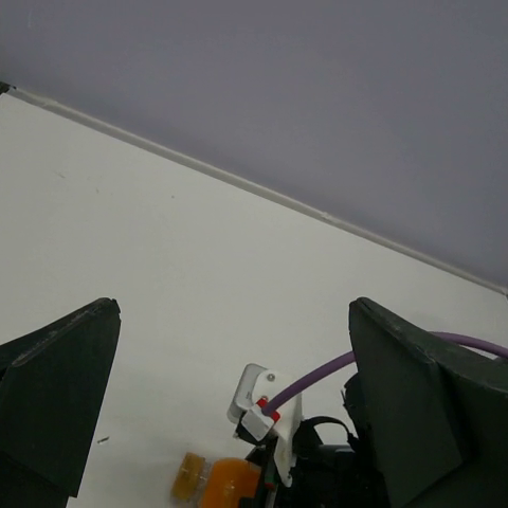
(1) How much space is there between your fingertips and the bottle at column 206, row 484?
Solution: 29.5 centimetres
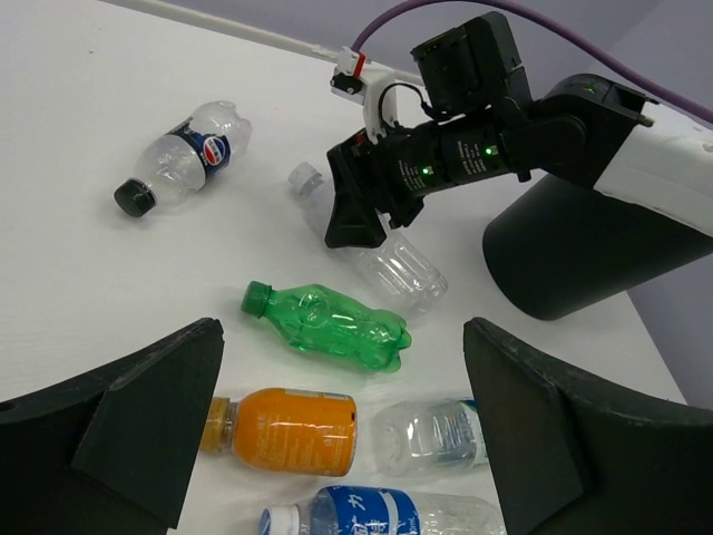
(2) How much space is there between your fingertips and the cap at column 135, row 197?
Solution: 30.1 centimetres
